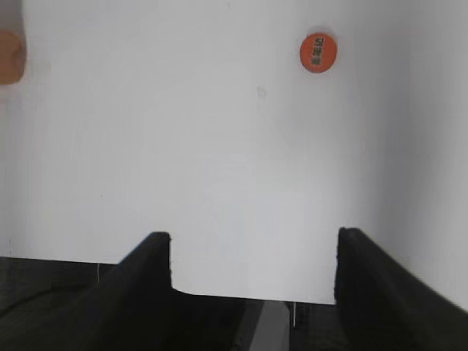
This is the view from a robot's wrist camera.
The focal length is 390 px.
[request] How far above or below the gripper's pointing line is the cap at (319, 52) in the wrist camera image?
[reply] You need 0.034 meters up.
[request] The cap at (319, 52) sits on which side of the fingers, left or right?
[reply] Right.
[request] Give the along-axis distance from the fingertip plane to the cap at (319, 52).
[reply] Still 0.225 meters.
